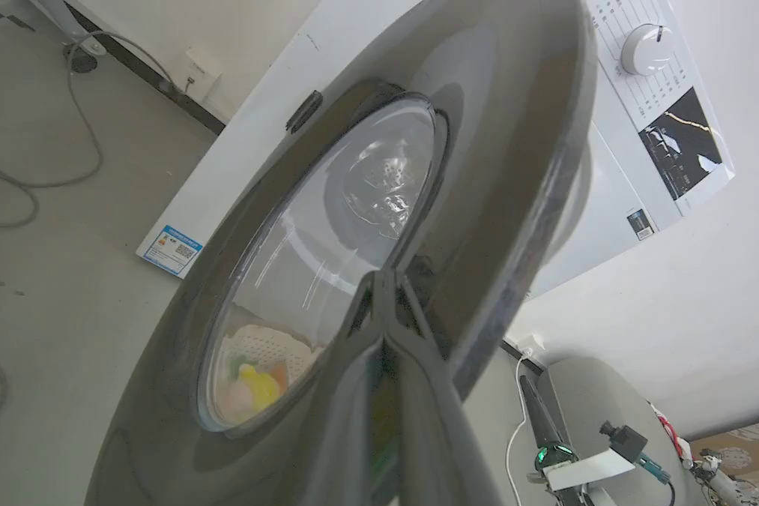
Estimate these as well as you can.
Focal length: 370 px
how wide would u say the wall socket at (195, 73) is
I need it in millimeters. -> 111 millimeters, roughly.
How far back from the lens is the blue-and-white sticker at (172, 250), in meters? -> The blue-and-white sticker at (172, 250) sits about 0.676 meters away.
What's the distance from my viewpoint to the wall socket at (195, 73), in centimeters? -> Maybe 96.4 centimeters.
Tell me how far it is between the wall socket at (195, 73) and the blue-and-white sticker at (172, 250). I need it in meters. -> Around 0.573 meters, point to point.
